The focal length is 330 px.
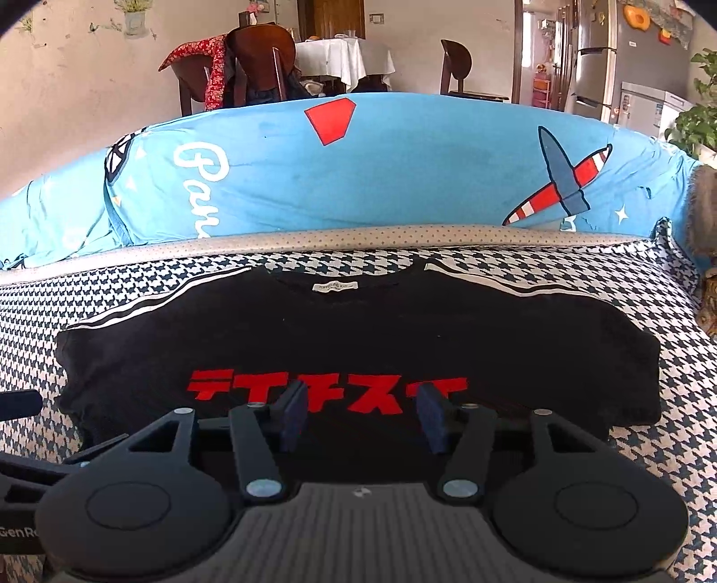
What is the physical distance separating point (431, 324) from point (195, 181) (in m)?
0.342

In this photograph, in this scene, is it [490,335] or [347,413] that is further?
[490,335]

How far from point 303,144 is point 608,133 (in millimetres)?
416

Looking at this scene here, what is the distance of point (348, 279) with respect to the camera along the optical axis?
0.323 meters

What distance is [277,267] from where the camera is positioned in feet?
1.177

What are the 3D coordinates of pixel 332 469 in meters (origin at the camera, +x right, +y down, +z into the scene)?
(-0.018, 0.100, 0.196)

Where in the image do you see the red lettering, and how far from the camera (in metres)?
(326,390), 0.238 metres

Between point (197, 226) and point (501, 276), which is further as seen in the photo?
point (197, 226)

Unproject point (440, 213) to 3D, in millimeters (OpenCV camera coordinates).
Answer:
(96, -118, 383)

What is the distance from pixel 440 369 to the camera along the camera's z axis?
0.243 metres

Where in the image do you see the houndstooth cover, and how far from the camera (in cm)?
(89, 286), 36.4 cm

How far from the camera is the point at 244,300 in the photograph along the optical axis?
0.300 m

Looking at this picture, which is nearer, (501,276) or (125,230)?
(501,276)

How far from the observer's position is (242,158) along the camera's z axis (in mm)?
361

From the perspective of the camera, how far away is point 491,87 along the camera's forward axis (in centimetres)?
283.6

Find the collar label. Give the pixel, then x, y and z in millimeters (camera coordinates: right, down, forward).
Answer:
(334,286), at (-25, -24, 313)

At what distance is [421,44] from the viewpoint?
2720mm

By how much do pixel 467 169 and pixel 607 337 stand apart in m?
0.247

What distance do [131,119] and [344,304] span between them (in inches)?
68.03

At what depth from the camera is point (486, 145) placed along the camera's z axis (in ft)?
1.136

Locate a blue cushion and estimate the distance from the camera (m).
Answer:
[403, 170], 0.365 m
